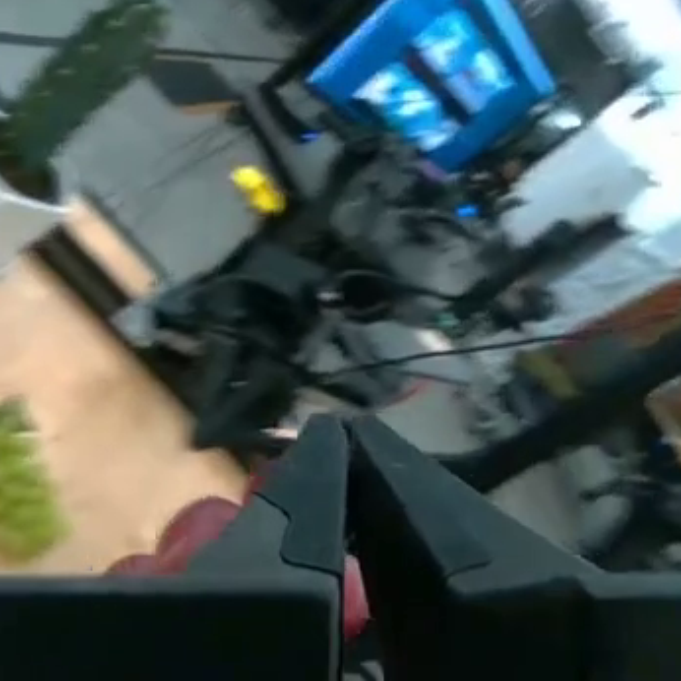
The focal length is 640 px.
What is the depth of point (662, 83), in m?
4.168
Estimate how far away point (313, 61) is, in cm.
139.6
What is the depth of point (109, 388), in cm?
74.9
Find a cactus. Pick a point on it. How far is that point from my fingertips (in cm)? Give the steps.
Where the fingertips would meet: at (345, 444), depth ≈ 11.0 cm
Cactus: at (99, 60), depth ≈ 54.8 cm
Ahead = object depth - fingertip depth = 54.8 - 11.0 = 43.8 cm
Right of the fingertips ≈ -17.2 cm
Down from the fingertips ≈ -25.5 cm
Distance = sqrt(ahead^2 + right^2 + down^2) = sqrt(43.8^2 + (-17.2)^2 + (-25.5)^2) = 53.5 cm
